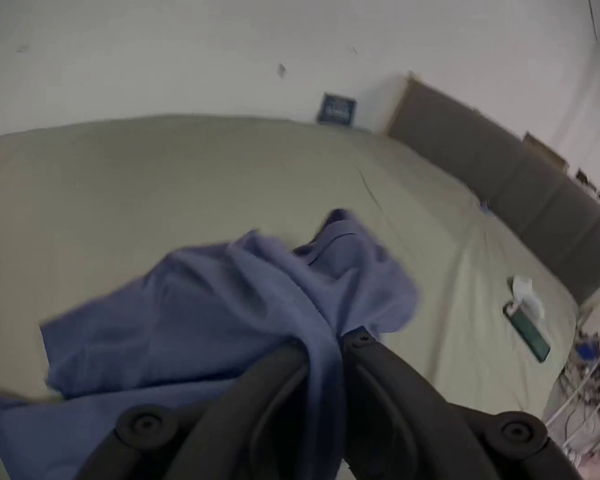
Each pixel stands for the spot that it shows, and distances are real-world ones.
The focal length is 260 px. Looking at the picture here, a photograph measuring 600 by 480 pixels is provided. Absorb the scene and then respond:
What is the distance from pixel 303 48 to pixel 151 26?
551 millimetres

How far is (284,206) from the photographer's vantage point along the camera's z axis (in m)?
0.509

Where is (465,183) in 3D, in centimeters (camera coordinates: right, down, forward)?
(60.3, -20.1, 79.3)

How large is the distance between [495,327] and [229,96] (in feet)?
3.422

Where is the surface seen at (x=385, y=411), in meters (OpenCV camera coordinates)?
(0.023, 0.052, 0.064)

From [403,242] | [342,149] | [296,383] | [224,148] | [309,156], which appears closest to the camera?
[296,383]

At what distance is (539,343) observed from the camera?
14.95 inches

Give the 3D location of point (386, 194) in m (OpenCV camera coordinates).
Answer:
(0.231, -0.120, 0.654)

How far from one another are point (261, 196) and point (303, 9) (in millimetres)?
732

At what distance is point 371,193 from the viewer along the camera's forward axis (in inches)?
25.09

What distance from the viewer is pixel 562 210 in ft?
1.627

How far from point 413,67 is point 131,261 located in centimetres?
136.0

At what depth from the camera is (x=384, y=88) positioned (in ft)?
3.385

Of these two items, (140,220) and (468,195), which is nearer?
(140,220)

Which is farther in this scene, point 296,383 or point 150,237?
point 150,237

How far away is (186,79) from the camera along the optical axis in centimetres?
70.5

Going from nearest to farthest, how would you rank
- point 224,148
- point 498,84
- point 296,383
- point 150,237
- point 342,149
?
point 296,383
point 150,237
point 224,148
point 342,149
point 498,84

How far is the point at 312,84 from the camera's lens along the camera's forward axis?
35.71 inches

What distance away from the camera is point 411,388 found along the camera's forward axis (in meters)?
0.063

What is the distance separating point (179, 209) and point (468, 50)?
1.676 m

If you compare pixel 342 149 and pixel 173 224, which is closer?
pixel 173 224

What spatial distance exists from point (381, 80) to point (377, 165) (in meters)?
0.543

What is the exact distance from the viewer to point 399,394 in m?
0.061
